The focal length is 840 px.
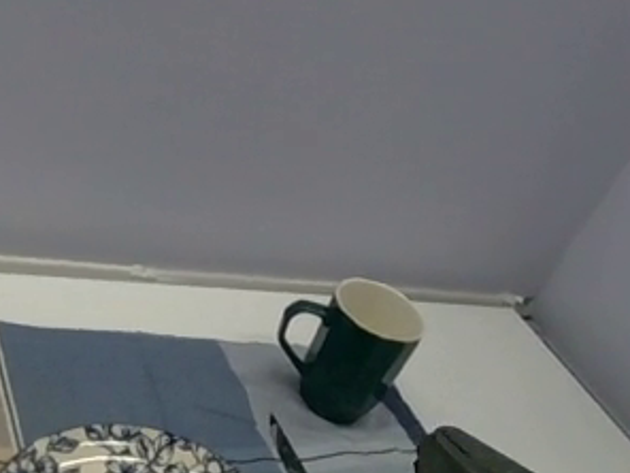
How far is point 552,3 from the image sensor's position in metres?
0.86

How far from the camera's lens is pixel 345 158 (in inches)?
34.07

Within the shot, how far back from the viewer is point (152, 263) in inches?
32.90

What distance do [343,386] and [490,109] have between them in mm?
361

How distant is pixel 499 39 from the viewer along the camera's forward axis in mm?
857

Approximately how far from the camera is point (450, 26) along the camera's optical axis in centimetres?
82.3

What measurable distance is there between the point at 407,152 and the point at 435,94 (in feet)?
0.21

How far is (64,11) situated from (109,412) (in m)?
0.31

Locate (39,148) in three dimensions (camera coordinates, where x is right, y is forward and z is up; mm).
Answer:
(-237, 710, 76)

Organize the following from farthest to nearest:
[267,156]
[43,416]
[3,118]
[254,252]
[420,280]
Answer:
[420,280] > [254,252] > [267,156] > [3,118] > [43,416]

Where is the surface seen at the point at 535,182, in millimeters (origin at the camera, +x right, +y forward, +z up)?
(250, 1005, 59)

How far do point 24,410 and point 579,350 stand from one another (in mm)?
728

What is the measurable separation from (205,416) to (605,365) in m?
0.58

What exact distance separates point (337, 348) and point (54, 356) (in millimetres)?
232

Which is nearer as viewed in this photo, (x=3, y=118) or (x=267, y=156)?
(x=3, y=118)

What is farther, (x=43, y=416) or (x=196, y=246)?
(x=196, y=246)

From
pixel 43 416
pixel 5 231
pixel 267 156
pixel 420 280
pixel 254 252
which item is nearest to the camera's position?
pixel 43 416

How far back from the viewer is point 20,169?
71.4cm

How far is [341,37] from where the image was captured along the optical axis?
0.78m

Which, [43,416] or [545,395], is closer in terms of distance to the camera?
[43,416]

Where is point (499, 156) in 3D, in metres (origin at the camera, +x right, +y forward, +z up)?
(0.198, 0.956, 0.084)

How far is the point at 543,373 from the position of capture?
96.7cm

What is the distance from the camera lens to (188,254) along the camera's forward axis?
84.9 cm
